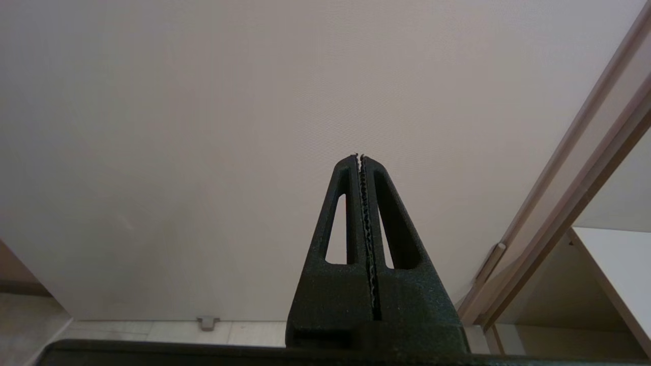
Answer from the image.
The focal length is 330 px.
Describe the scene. A black gripper with slotted fingers points toward a large, plain, pale panel that looks like a door. A brownish frame runs diagonally along the right, with a white shelf beyond it. Light floor tiles show along the bottom.
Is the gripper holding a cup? No, the gripper isn't holding a cup.
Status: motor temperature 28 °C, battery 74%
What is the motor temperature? 28 °C
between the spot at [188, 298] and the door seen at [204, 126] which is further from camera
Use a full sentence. Of the two, the spot at [188, 298] and the door seen at [204, 126], the farther is the spot at [188, 298].
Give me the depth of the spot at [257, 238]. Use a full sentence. Seen from the camera, the spot at [257, 238] lies at a depth of 61.3 centimetres.
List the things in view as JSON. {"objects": ["black gripper", "large pale panel", "wooden frame", "white shelf", "light tiled floor", "small grey fitting"]}
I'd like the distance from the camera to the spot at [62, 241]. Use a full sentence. The image puts the spot at [62, 241] at a depth of 61.1 centimetres.
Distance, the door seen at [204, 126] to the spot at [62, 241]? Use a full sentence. The real-world distance between the door seen at [204, 126] and the spot at [62, 241] is approximately 40.9 centimetres.
